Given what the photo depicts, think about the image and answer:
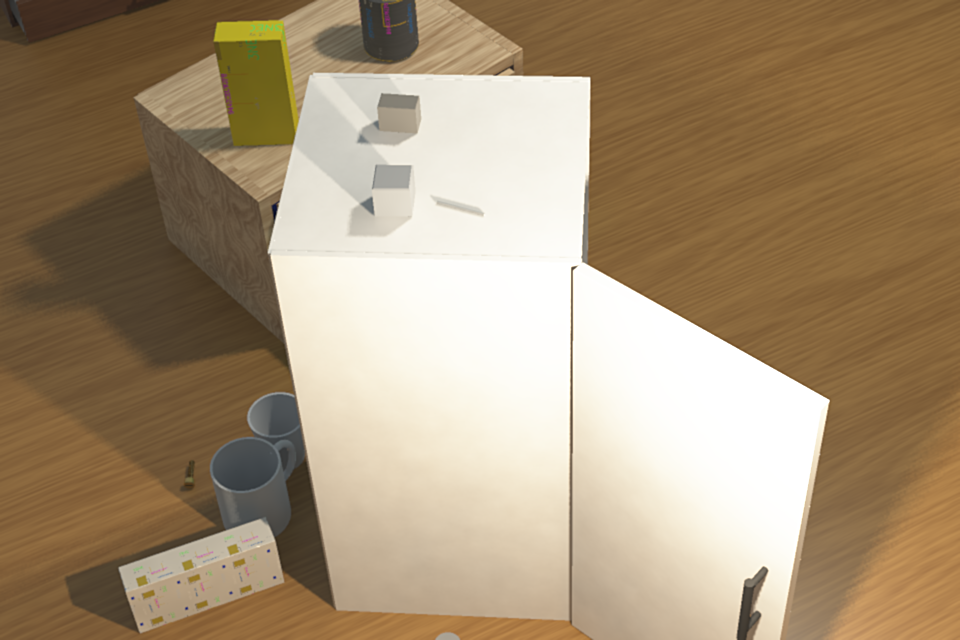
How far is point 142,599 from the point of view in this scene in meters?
1.99

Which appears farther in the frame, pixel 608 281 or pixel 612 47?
pixel 612 47

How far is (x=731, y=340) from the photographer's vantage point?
234.1 cm

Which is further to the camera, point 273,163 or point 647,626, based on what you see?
point 273,163

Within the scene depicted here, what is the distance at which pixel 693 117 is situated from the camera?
8.812 ft

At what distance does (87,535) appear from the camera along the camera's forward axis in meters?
2.15

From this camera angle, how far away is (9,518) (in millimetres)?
2171

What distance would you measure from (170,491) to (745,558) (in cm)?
87.1

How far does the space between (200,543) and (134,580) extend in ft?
0.30

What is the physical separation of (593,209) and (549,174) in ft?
2.91

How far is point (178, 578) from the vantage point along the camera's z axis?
1993 mm

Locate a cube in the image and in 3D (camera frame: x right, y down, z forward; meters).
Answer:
(393, 190), at (-0.085, -0.128, 1.600)

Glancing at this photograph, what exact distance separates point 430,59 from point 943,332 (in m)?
0.84

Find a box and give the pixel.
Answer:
(202,574)

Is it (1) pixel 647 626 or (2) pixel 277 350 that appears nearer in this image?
(1) pixel 647 626

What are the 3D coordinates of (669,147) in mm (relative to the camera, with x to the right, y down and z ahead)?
(308, -280, 2637)

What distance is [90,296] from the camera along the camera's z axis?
2.45m

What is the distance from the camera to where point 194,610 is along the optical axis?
6.725 ft

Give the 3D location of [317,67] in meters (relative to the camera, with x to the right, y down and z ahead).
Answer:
(-0.236, -0.367, 2.360)
